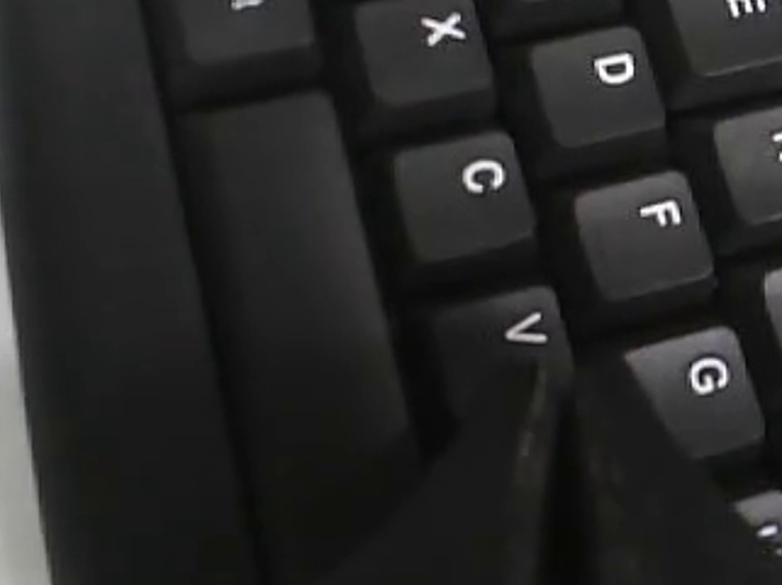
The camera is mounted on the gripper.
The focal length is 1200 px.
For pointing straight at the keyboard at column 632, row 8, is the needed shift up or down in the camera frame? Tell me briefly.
Up.
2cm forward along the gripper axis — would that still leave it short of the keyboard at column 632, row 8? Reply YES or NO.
YES
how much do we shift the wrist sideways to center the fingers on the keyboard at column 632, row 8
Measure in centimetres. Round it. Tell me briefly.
1cm to the right, more or less.
